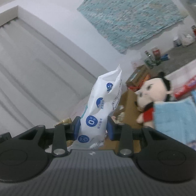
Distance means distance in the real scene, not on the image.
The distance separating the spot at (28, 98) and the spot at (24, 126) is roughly 0.37 m.
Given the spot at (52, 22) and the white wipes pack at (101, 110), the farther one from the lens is the spot at (52, 22).
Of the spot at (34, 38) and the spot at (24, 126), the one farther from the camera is the spot at (34, 38).
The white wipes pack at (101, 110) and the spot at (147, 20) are 1.67 m apart.
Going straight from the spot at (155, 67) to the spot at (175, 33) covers 0.63 m.
